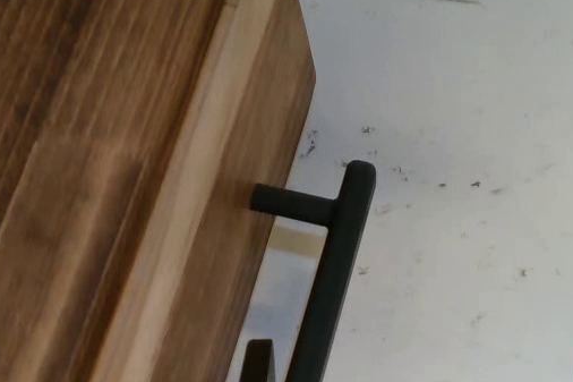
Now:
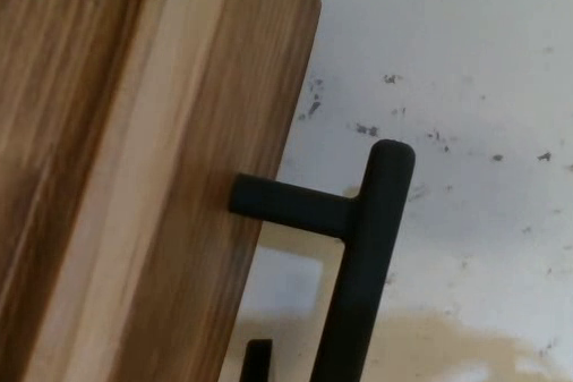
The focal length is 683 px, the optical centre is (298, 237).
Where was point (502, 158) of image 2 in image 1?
[445, 185]
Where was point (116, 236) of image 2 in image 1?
[183, 206]
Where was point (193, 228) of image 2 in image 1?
[227, 212]
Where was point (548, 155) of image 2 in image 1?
[478, 183]
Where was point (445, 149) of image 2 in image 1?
[405, 179]
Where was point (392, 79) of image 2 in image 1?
[367, 130]
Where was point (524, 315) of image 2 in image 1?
[461, 296]
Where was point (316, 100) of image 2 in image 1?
[312, 144]
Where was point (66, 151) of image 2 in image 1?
[156, 152]
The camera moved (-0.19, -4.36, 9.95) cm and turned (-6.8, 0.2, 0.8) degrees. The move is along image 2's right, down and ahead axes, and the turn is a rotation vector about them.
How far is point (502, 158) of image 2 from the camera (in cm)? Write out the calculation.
Match in image 1: (445, 185)
Lens distortion: small
Without the rotation = (445, 185) rotated by (6.8, -0.2, -0.8) degrees = (444, 100)
Shift in x = 444 − 502 = -58 px
Pixels from centre = 444 − 298 = 146 px
Depth = (focal length × move right − pixels from centre × move ahead) / shift = (683 × (-0.19) − 146 × 9.95) / (-58) = (-129.77 − 1452.7) / (-58) = -1582.47 / (-58) = 27.3 cm
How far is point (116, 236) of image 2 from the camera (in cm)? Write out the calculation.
Match in image 1: (183, 206)
Lens distortion: small
Without the rotation = (183, 206) rotated by (6.8, -0.2, -0.8) degrees = (178, 126)
Shift in y = 126 − 236 = -110 px
Pixels from centre = 126 − 237 = -111 px
Depth = (focal length × move down − pixels from centre × move ahead) / shift = (683 × (-4.36) − (-111) × 9.95) / (-110) = (-2977.88 − (-1104.45)) / (-110) = -1873.43 / (-110) = 17.0 cm
